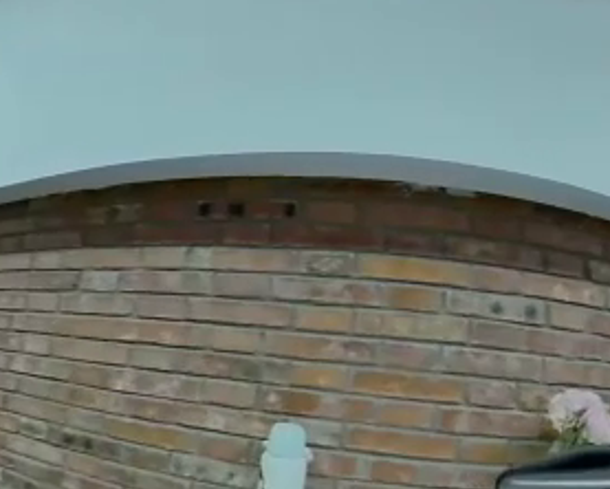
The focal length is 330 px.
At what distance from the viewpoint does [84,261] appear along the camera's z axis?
0.720 m

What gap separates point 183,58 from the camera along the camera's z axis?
0.717 meters

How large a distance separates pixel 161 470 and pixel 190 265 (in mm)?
467

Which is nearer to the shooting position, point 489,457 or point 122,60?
point 489,457

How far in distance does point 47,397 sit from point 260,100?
33.33 inches

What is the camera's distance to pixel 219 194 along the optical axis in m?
0.760

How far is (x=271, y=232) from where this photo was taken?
730 mm

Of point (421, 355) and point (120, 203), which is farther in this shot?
point (120, 203)

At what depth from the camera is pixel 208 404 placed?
607 millimetres

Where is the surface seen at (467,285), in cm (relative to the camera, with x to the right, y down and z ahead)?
(33.6, 6.9, 69.2)

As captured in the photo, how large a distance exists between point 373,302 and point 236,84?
1.681 ft

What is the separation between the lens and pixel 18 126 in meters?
0.704

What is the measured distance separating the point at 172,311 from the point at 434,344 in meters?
0.551

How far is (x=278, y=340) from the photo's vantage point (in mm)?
654

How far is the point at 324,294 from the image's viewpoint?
68.5cm

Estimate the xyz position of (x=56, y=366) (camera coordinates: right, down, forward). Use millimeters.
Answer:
(-606, 271, 628)

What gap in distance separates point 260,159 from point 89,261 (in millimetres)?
480

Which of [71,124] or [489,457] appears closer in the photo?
[489,457]

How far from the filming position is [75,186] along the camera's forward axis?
0.711 metres

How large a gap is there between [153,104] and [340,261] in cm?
51.2

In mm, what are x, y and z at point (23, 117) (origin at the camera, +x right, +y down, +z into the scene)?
(-701, -398, 711)
